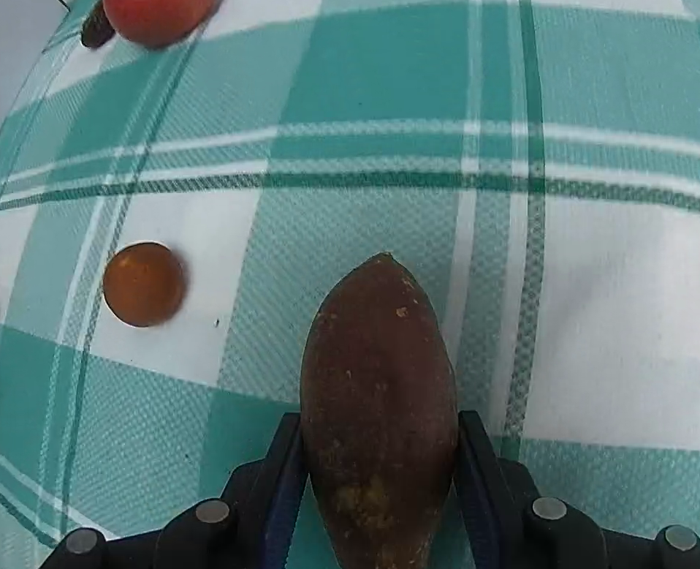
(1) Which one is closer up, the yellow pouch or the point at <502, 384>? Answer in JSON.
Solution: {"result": null}
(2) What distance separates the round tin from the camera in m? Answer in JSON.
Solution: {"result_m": null}
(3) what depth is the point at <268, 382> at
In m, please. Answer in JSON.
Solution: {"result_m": 0.142}
